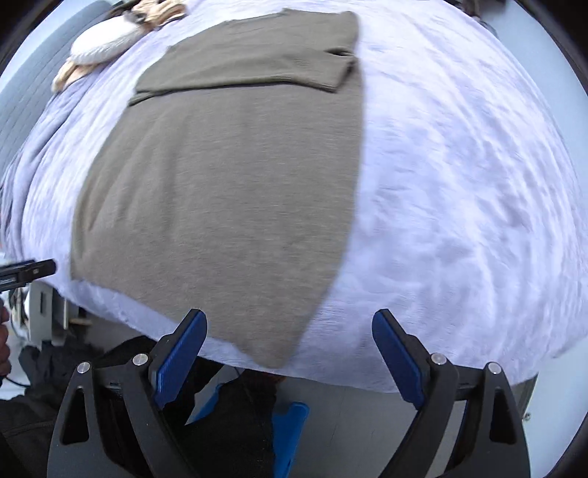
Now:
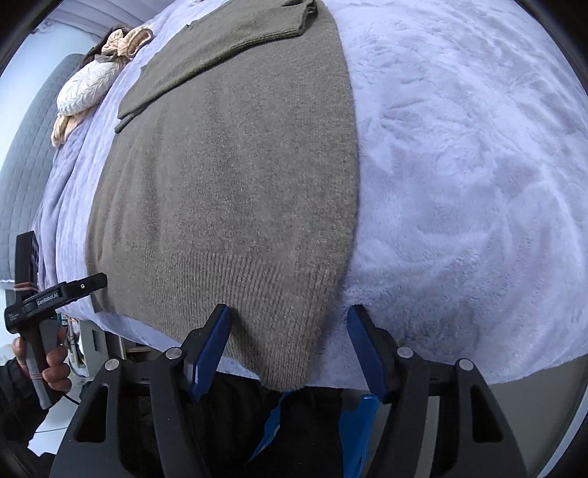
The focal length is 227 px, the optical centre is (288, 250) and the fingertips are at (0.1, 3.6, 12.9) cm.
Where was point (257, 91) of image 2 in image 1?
[289, 134]
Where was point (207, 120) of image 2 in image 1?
[239, 142]
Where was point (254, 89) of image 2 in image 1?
[287, 131]
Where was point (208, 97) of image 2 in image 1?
[243, 118]
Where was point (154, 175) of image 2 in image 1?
[174, 170]
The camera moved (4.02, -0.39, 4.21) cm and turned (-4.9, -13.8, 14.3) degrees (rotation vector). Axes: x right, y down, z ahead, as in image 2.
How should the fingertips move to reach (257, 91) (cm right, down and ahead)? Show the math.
Same point in image 1: (289, 134)
Lens distortion: significant, but it mostly cancels in the depth
Without the rotation = (289, 134) rotated by (4.9, 13.8, -14.3) degrees = (312, 103)
Shift in x = 312 - 257 = 55 px
Pixels from centre = 312 - 288 = 24 px
Depth = (focal length · move right - pixels from centre · move ahead) / shift = (227 · 4.02 - 24 · 4.21) / 55 = (912.54 - 101.04) / 55 = 811.5 / 55 = 14.8 cm
Right of the camera ≈ -2.5 cm
Down from the camera ≈ -12.8 cm
Offset = (right, down, depth) - fingertips = (-2.5, -12.8, 14.8) - (0.1, 3.6, 12.9) = (-2.6, -16.4, 1.9) cm
Is that point where the fingertips would close? no
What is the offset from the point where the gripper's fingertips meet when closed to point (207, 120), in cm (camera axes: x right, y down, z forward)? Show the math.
Same point in image 1: (239, 142)
Lens distortion: too large to triangulate
Estimated depth ≈ 16.9 cm
Right of the camera ≈ -7.2 cm
Down from the camera ≈ -11.6 cm
Offset = (right, down, depth) - fingertips = (-7.2, -11.6, 16.9) - (0.1, 3.6, 12.9) = (-7.3, -15.2, 4.0) cm
Is that point where the fingertips would close? no
